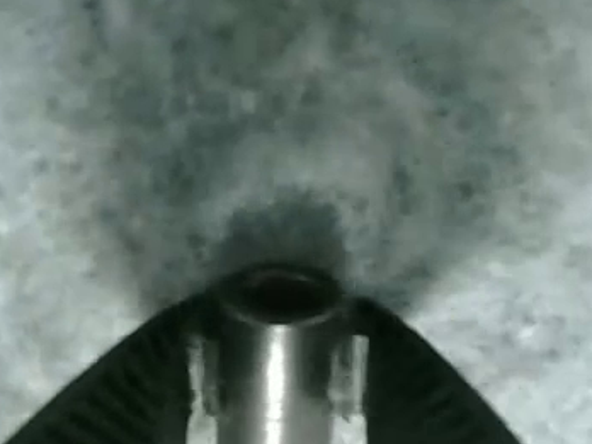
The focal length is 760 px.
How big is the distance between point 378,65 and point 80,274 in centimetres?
6.4

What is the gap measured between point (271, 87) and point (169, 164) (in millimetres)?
22

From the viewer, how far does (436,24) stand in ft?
0.37

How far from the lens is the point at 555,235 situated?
12.7cm

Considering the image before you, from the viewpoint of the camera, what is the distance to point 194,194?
0.426 ft

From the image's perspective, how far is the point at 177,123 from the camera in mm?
124

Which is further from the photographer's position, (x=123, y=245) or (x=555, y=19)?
(x=123, y=245)

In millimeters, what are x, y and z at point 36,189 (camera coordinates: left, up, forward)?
(44, 6, 131)

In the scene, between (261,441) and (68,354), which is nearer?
(261,441)

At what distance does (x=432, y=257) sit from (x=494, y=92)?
0.03m

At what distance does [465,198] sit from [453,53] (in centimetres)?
2.4

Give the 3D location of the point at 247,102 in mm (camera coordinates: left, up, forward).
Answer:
(8, 19, 122)

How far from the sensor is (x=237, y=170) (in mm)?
127

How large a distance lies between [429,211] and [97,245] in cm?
5.8

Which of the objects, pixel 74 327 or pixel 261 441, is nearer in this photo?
pixel 261 441

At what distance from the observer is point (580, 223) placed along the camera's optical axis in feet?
0.41

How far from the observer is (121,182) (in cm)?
13.0

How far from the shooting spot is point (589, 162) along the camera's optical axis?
0.398 ft

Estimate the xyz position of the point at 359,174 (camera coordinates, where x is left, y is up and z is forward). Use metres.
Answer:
(-0.011, 0.008, 0.126)

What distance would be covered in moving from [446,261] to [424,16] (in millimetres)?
42

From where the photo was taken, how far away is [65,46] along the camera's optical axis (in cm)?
12.0
